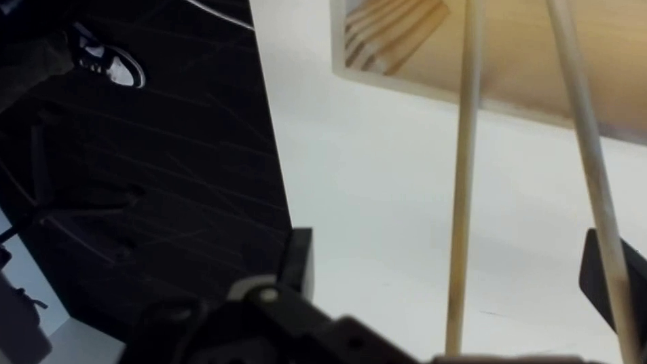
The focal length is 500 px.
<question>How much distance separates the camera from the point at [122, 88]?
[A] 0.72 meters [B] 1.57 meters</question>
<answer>[B]</answer>
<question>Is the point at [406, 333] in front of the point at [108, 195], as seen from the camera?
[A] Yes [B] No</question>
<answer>[A]</answer>
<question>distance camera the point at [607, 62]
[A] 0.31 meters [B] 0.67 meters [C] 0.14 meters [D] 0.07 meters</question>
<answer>[C]</answer>
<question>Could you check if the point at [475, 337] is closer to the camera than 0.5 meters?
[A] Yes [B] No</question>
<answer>[A]</answer>
